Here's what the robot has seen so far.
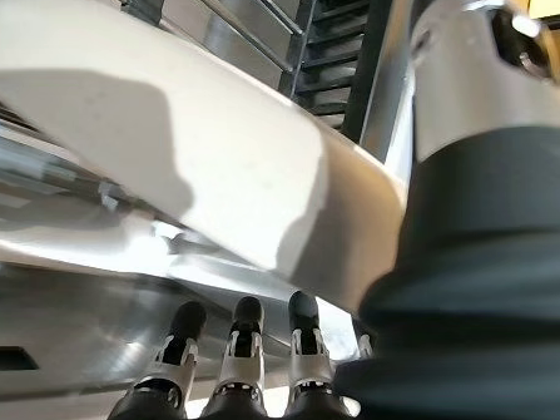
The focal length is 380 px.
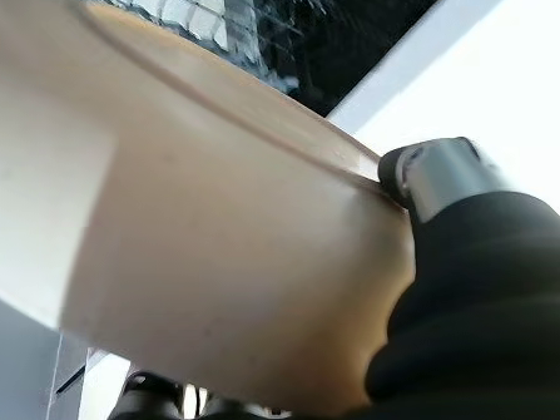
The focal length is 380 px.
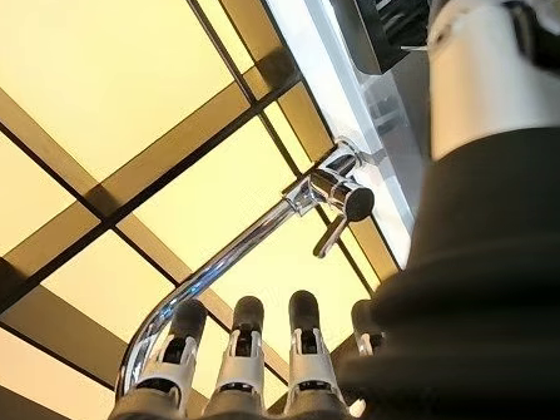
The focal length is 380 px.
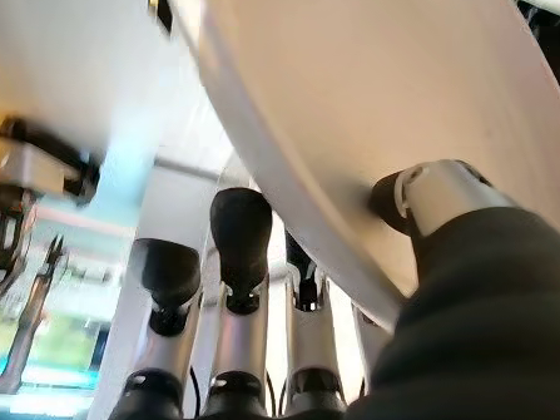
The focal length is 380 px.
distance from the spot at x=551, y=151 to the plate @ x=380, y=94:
0.081 meters
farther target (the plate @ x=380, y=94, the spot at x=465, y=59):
The spot at x=465, y=59
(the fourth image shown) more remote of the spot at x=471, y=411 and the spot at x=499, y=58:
The spot at x=499, y=58
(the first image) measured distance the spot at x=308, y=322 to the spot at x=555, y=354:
0.097 meters
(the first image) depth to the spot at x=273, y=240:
0.076 meters
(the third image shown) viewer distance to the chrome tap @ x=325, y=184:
0.419 meters
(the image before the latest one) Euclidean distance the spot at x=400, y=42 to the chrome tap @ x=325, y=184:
0.154 meters
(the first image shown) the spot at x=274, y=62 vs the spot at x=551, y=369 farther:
The spot at x=274, y=62
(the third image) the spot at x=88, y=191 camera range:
0.447 meters
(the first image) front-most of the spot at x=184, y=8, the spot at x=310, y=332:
The spot at x=310, y=332
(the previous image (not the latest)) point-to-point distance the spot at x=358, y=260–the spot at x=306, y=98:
0.326 meters
